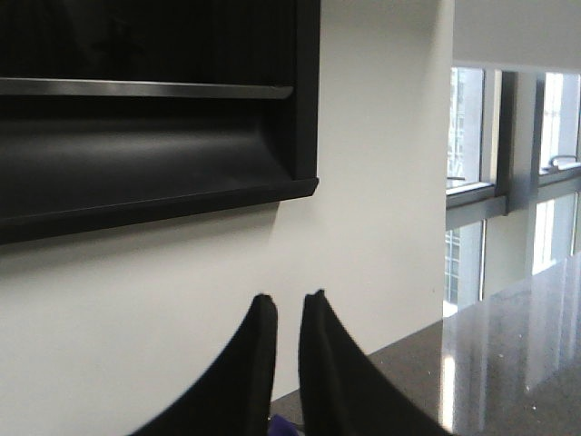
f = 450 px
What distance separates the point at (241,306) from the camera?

The depth is 58.0 centimetres.

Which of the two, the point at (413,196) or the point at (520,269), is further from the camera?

The point at (520,269) is deeper.

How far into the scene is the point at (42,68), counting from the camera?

39.4 centimetres.

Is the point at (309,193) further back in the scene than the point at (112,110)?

yes

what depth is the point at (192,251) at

Looks like 52.5 centimetres.

